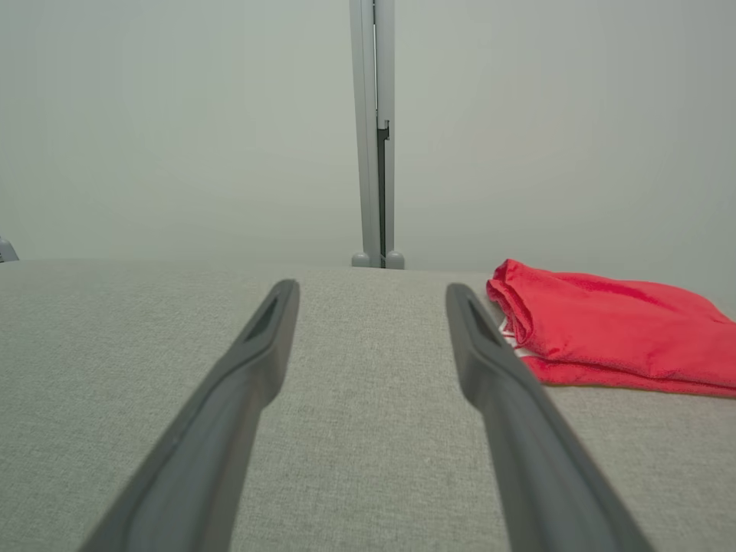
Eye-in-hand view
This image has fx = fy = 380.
Q1. Taking the spot at (327, 376) as the closer one, how much farther is the spot at (636, 107)? (in centimeters)
A1. 26.3 cm

Q2. camera to the spot at (517, 442) distance pls
(in centimeters)
A2. 6.5 cm

Q3. Of the two, the spot at (632, 394) and the spot at (723, 469), which one is farther back?
A3. the spot at (632, 394)

Q4. How far does the spot at (123, 120) lie from the point of view of this shot? (in centimeters)
A4. 72.0 cm

Q5. Compute the depth of the spot at (320, 444) in camera coordinates. (in centimeters)
A5. 24.5 cm

